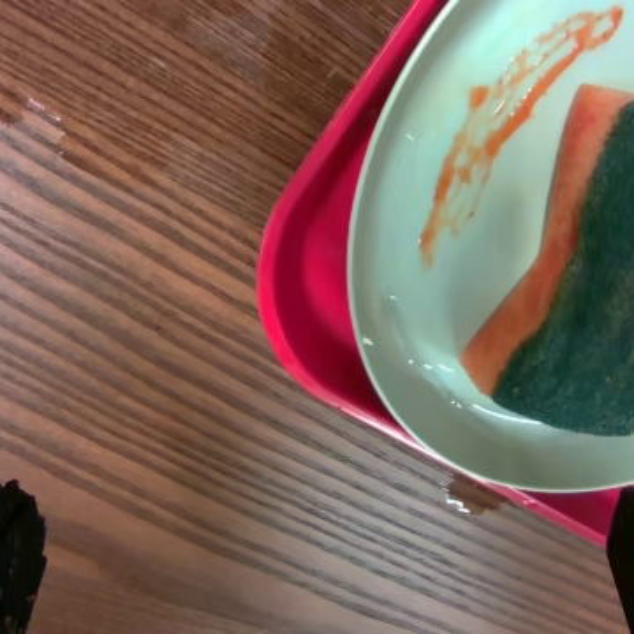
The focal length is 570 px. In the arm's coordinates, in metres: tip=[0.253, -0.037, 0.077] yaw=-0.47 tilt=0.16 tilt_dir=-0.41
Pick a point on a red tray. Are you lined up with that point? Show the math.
Red tray: pixel (302, 261)
Spot straight below the gripper: (282, 330)
Offset right in the image ≈ 0.007 m
Offset up in the image ≈ 0.016 m
Image right, in the arm's axes = (cos(yaw), sin(yaw)) = (cos(-0.47), sin(-0.47)) = (0.892, -0.453)
Image up, in the arm's axes = (-sin(yaw), cos(yaw)) = (0.453, 0.892)
Move = offset right × image right + offset up × image up = 0.007 × (0.892, -0.453) + 0.016 × (0.453, 0.892) = (0.013, 0.011) m
Goal = tip + move = (0.253, -0.037) + (0.013, 0.011) = (0.266, -0.026) m
Distance to move = √(0.013² + 0.011²) = 0.017 m
Lined up (within 0.02 m)? 0.017 < 0.02, so yes
